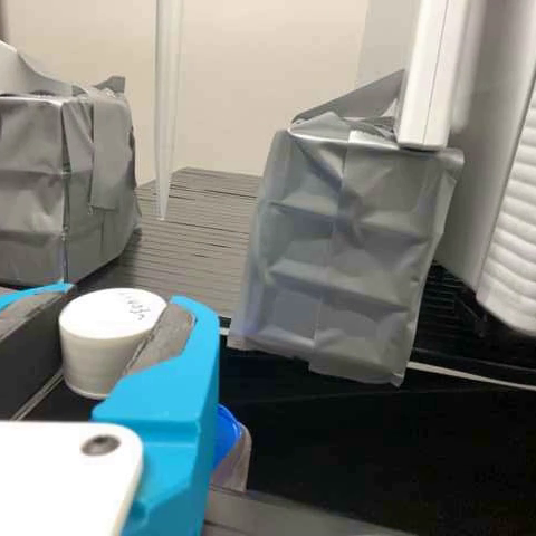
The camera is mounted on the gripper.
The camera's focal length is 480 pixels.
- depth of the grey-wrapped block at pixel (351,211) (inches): 9
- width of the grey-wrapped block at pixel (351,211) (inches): 3
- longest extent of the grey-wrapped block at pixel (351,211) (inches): 6
